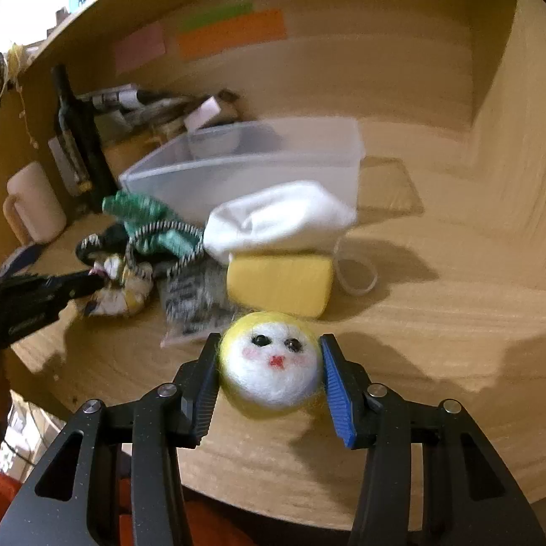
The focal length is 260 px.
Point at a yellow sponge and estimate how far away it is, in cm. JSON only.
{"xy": [292, 283], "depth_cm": 14.1}
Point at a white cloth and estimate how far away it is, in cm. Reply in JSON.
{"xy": [292, 216], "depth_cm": 12.5}
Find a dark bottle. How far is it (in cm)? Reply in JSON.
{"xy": [82, 143], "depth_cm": 29.0}
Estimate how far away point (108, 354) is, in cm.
17.0
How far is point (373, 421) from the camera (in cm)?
6.4
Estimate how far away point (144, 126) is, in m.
0.329
